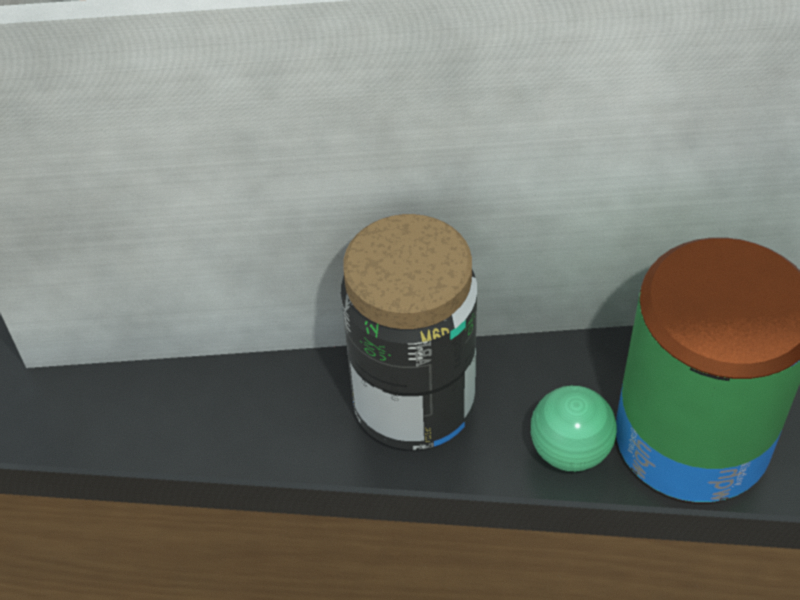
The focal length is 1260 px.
[request] Distance of the ball at (x=573, y=428) from camera < 30 centimetres? Yes or no?
[reply] no
[request] Check: the jar at (x=410, y=330) nearer than 130 centimetres to camera? Yes or no?
[reply] yes
[request] What's the depth of the spot at (x=230, y=191) in this frame? Tell me briefly.
[reply] The spot at (x=230, y=191) sits about 55.2 centimetres away.
[request] Report the depth value at the spot at (x=77, y=124). Tell me briefly.
[reply] About 51.5 centimetres.
[request] Need depth of the spot at (x=536, y=285) from the camera. Tell me briefly.
[reply] I'd say 61.8 centimetres.
